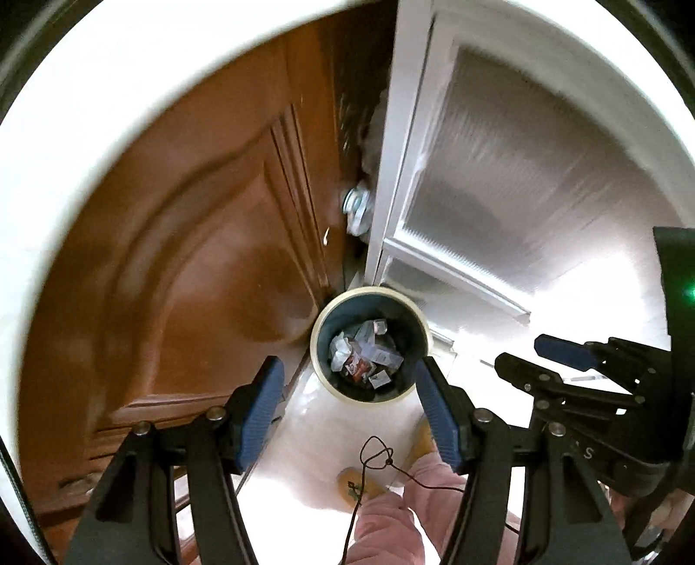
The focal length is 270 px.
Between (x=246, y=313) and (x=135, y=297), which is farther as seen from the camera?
(x=246, y=313)

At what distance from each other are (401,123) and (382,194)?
0.329ft

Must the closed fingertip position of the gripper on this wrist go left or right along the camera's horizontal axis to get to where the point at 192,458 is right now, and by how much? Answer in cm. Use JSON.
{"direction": "left", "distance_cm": 4.0}

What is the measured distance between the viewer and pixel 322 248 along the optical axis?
14.19 inches

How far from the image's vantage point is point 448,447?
0.067 m

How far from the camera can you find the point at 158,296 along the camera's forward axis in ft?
0.376

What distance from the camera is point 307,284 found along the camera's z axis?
379 millimetres

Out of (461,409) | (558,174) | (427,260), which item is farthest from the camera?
(427,260)

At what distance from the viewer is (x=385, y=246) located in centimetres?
36.9

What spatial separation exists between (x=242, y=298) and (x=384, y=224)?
0.196m

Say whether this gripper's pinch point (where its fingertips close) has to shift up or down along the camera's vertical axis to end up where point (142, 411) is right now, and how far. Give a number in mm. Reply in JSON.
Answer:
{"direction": "down", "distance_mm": 43}

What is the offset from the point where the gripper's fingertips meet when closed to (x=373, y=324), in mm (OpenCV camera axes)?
(70, 41, 539)

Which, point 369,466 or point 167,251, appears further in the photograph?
point 369,466

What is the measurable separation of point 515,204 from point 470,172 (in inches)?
2.10

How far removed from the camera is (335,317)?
0.570m

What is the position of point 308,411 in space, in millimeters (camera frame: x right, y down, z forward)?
(-104, 321, 678)

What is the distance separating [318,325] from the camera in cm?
51.0

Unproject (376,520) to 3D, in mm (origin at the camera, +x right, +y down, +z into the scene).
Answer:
(66, 497, 427)

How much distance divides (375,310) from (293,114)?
51.2 centimetres

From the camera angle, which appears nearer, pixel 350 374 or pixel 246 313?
pixel 246 313

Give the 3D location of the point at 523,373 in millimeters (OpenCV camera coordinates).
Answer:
(103, 46, 126)

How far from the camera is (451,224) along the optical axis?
27.9 centimetres

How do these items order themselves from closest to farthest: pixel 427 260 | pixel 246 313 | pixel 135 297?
pixel 135 297
pixel 246 313
pixel 427 260

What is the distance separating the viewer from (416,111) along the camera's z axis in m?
0.162

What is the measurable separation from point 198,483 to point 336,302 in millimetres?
479

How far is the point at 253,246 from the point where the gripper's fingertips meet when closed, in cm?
12.1

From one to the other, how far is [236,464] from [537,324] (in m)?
0.396
